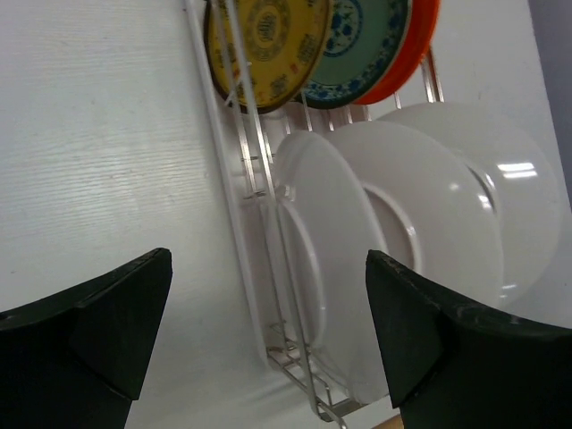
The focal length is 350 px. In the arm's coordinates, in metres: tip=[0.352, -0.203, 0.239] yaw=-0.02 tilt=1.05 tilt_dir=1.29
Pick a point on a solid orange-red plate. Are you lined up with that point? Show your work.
Solid orange-red plate: pixel (420, 18)
Going straight down, the gripper lands at: (186, 256)
Offset right in the picture ≈ 0.151 m
Offset up in the picture ≈ 0.188 m
Picture right, in the arm's axes = (cos(yaw), sin(yaw)) = (cos(-0.02), sin(-0.02)) = (1.000, -0.020)
Picture up, in the arm's axes = (-sin(yaw), cos(yaw)) = (0.020, 1.000)
Move = offset right × picture right + offset up × picture up = 0.151 × (1.000, -0.020) + 0.188 × (0.020, 1.000) = (0.155, 0.185) m
Goal = tip + move = (0.352, -0.203) + (0.155, 0.185) = (0.507, -0.018) m
Length of the move = √(0.155² + 0.185²) = 0.241 m
Lined up (within 0.02 m)? 0.241 ≥ 0.02, so no
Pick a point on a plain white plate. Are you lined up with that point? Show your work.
Plain white plate: pixel (505, 158)
Going straight down, the gripper lands at: (186, 256)
Offset right in the picture ≈ 0.216 m
Offset up in the picture ≈ 0.076 m
Picture right, in the arm's axes = (cos(yaw), sin(yaw)) = (cos(-0.02), sin(-0.02)) = (1.000, -0.020)
Picture up, in the arm's axes = (-sin(yaw), cos(yaw)) = (0.020, 1.000)
Move = offset right × picture right + offset up × picture up = 0.216 × (1.000, -0.020) + 0.076 × (0.020, 1.000) = (0.218, 0.072) m
Goal = tip + move = (0.352, -0.203) + (0.218, 0.072) = (0.570, -0.131) m
Length of the move = √(0.218² + 0.072²) = 0.230 m
Lined up (within 0.02 m)? 0.230 ≥ 0.02, so no
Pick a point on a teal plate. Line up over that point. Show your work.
Teal plate: pixel (368, 31)
Going straight down, the gripper lands at: (186, 256)
Offset right in the picture ≈ 0.132 m
Offset up in the picture ≈ 0.197 m
Picture right, in the arm's axes = (cos(yaw), sin(yaw)) = (cos(-0.02), sin(-0.02)) = (1.000, -0.020)
Picture up, in the arm's axes = (-sin(yaw), cos(yaw)) = (0.020, 1.000)
Move = offset right × picture right + offset up × picture up = 0.132 × (1.000, -0.020) + 0.197 × (0.020, 1.000) = (0.136, 0.194) m
Goal = tip + move = (0.352, -0.203) + (0.136, 0.194) = (0.488, -0.009) m
Length of the move = √(0.136² + 0.194²) = 0.237 m
Lined up already (within 0.02 m)? 0.237 ≥ 0.02, so no
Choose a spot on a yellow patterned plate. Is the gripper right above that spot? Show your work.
Yellow patterned plate: pixel (284, 31)
Going straight down, the gripper lands at: (186, 256)
Offset right in the picture ≈ 0.056 m
Offset up in the picture ≈ 0.183 m
Picture right, in the arm's axes = (cos(yaw), sin(yaw)) = (cos(-0.02), sin(-0.02)) = (1.000, -0.020)
Picture up, in the arm's axes = (-sin(yaw), cos(yaw)) = (0.020, 1.000)
Move = offset right × picture right + offset up × picture up = 0.056 × (1.000, -0.020) + 0.183 × (0.020, 1.000) = (0.060, 0.182) m
Goal = tip + move = (0.352, -0.203) + (0.060, 0.182) = (0.412, -0.021) m
Length of the move = √(0.060² + 0.182²) = 0.192 m
Lined up (within 0.02 m)? 0.192 ≥ 0.02, so no
